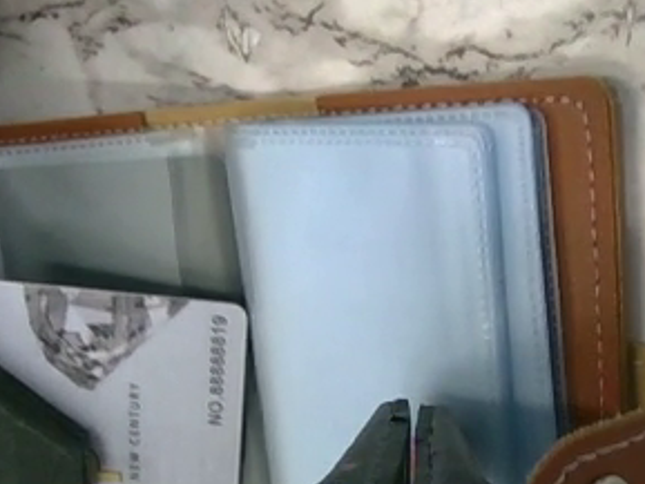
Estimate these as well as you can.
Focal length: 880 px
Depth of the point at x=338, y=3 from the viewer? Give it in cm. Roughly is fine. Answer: 16
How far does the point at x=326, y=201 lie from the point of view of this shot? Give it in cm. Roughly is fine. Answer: 16
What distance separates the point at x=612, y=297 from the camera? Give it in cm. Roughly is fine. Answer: 13
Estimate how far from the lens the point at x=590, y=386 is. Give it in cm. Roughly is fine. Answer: 13
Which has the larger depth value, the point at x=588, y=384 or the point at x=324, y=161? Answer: point at x=324, y=161
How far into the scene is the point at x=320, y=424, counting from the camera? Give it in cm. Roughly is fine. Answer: 17
